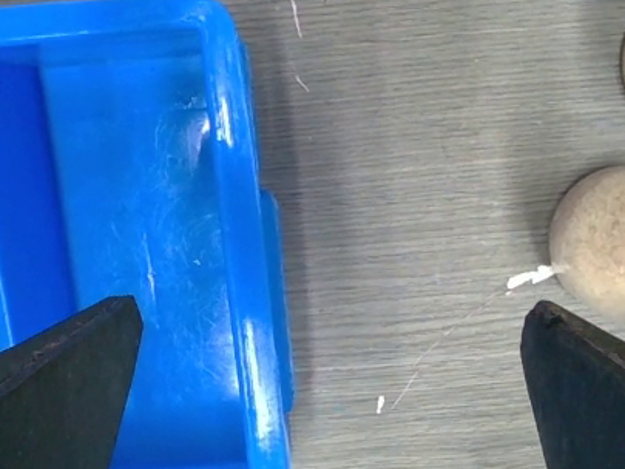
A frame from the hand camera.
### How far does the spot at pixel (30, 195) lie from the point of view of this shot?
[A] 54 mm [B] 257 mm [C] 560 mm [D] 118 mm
[B]

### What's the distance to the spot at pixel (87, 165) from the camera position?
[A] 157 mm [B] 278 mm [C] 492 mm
[B]

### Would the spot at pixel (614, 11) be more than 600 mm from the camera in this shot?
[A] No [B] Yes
[A]

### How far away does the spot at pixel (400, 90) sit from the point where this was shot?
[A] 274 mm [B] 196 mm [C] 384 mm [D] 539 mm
[A]

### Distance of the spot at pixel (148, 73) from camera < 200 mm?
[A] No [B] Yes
[A]

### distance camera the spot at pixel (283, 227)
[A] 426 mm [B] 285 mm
[B]

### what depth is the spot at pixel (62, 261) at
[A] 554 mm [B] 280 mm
[B]

